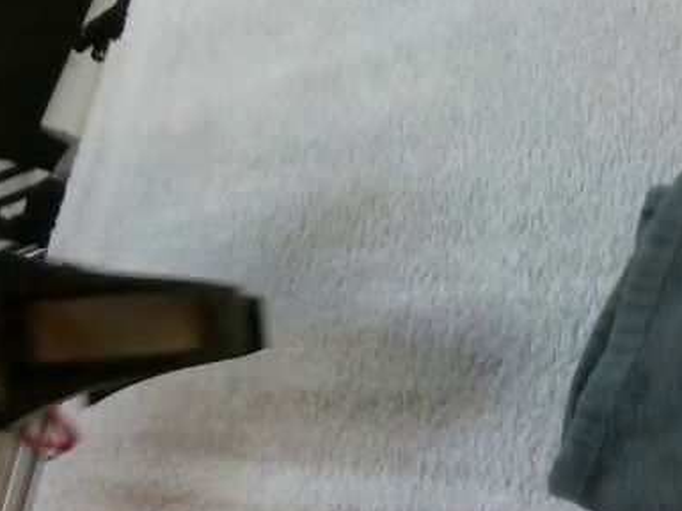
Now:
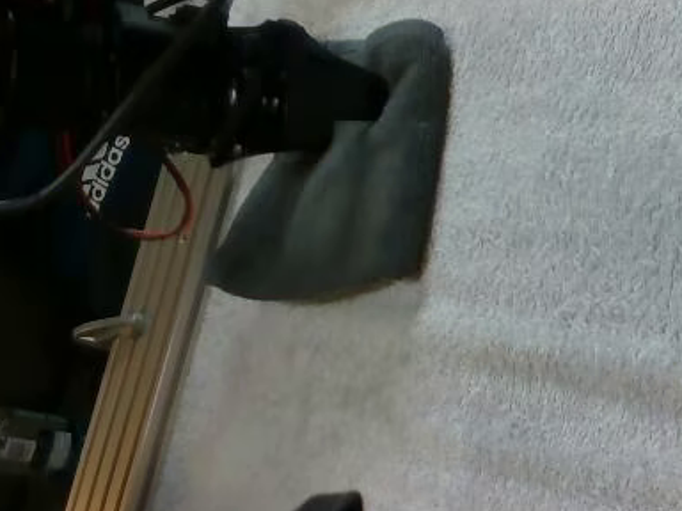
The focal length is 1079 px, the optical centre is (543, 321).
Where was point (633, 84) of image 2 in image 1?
[469, 247]
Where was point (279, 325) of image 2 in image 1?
[116, 501]
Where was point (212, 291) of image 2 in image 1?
[43, 469]
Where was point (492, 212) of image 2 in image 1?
[337, 374]
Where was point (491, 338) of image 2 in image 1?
[338, 501]
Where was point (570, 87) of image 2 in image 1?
[410, 252]
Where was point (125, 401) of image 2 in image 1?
out of view
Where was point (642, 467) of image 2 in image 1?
out of view
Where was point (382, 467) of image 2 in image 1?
out of view
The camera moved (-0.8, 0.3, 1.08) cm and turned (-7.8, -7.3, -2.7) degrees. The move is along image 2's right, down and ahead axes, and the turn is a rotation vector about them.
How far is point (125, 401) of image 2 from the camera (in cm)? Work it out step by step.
In image 1: out of view, so can't triangulate
Depth ≈ 72.0 cm
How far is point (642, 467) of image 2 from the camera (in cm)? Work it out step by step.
In image 1: out of view, so can't triangulate
Depth ≈ 42.2 cm
